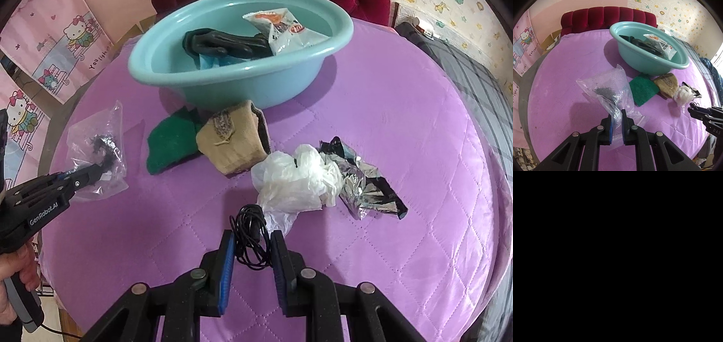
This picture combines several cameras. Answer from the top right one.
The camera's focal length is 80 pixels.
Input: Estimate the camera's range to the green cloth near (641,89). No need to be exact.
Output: 19 cm
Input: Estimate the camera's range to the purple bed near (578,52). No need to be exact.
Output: 24 cm
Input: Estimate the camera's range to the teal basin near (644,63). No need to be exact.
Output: 17 cm
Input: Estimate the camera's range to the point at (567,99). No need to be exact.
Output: 17 cm
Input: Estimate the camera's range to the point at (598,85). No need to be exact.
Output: 14 cm
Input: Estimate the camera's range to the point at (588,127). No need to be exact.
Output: 15 cm
